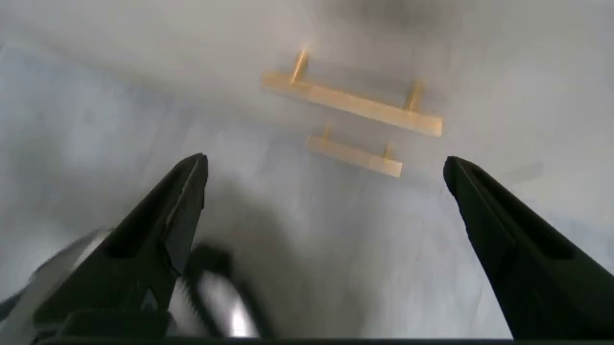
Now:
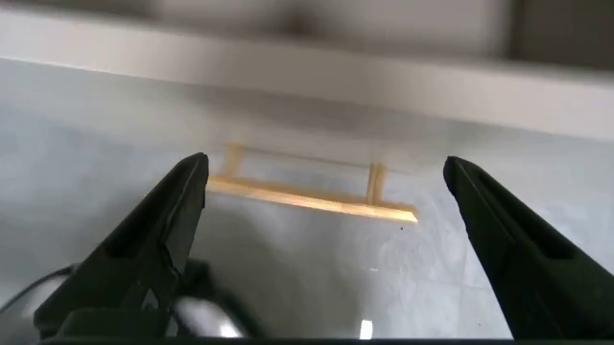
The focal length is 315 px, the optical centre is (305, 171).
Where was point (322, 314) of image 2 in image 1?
[327, 321]
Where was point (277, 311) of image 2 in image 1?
[285, 308]
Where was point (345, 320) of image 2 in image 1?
[348, 332]
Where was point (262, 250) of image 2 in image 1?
[282, 247]
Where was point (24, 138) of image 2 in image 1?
[100, 107]
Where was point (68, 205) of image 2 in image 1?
[123, 171]
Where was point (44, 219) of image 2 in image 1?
[102, 180]
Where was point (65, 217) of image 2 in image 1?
[119, 181]
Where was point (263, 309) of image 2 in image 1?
[272, 302]
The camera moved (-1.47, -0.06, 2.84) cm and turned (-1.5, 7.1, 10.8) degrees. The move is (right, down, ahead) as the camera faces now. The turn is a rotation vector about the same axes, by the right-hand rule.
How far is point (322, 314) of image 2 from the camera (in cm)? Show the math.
Same point in image 1: (327, 321)
Lens distortion: small
Without the rotation = (327, 321) rotated by (1.5, -7.1, -10.8) degrees = (315, 307)
Shift in x = 315 - 322 = -7 px, too small to triangulate
Depth ~ 63.6 cm
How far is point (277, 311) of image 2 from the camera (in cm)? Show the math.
Same point in image 1: (285, 308)
Lens distortion: small
Without the rotation = (285, 308) rotated by (1.5, -7.1, -10.8) degrees = (271, 305)
Shift in x = 271 - 277 = -6 px, too small to triangulate
Depth ~ 64.0 cm
